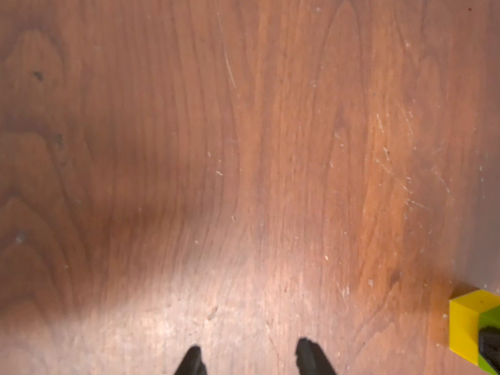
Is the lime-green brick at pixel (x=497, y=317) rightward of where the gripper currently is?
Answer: Yes
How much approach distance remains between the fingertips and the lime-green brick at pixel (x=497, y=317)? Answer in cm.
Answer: 6.7 cm
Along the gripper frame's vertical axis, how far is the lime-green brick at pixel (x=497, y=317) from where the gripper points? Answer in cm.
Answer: Down by 7.1 cm
